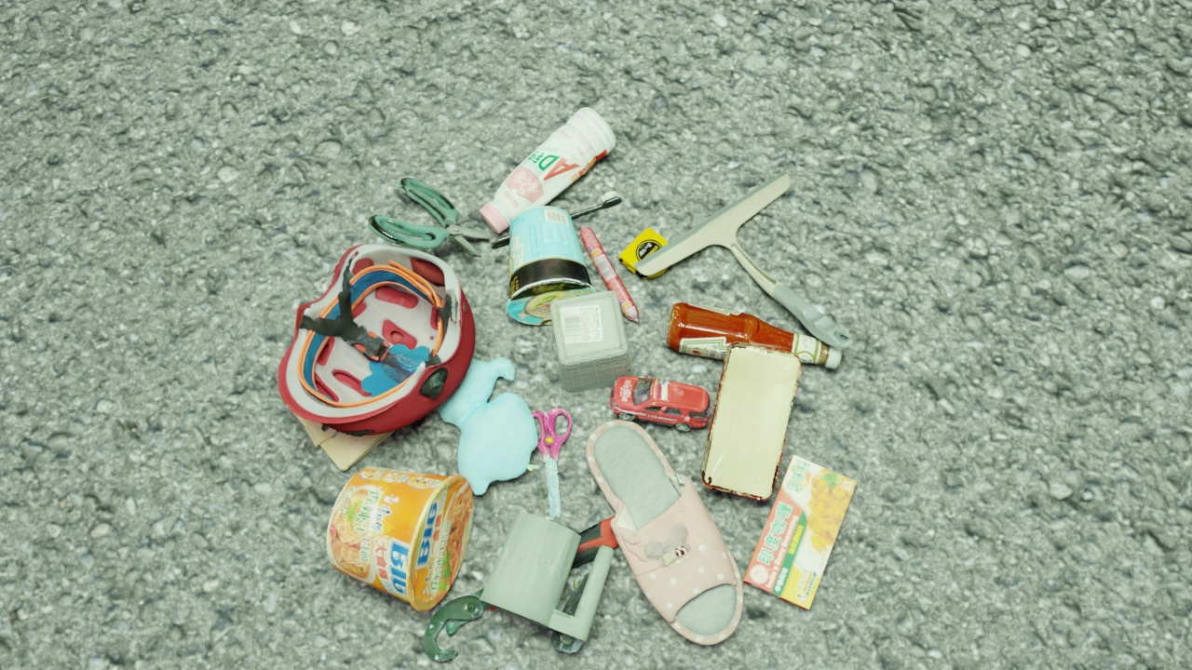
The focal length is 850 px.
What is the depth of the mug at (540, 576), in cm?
93.0
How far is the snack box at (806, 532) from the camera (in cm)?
97.1
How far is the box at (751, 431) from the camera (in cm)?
96.0
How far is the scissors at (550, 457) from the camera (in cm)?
101.9
